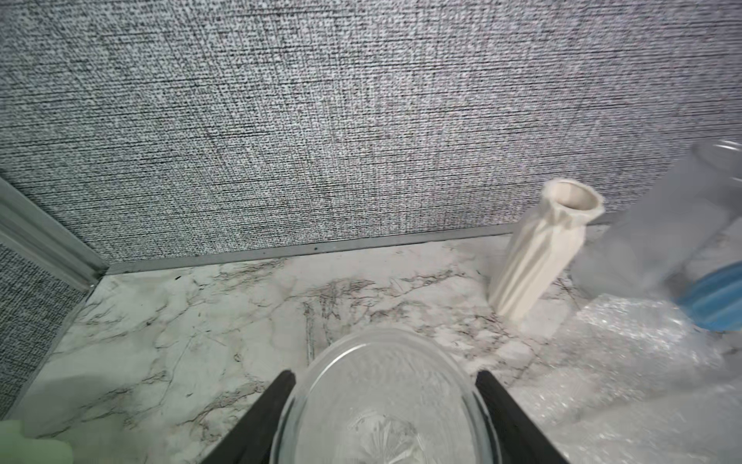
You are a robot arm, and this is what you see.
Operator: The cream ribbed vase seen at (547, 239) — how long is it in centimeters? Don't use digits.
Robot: Eighteen centimetres.
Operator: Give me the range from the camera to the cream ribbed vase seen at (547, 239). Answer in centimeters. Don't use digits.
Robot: Twenty-five centimetres.
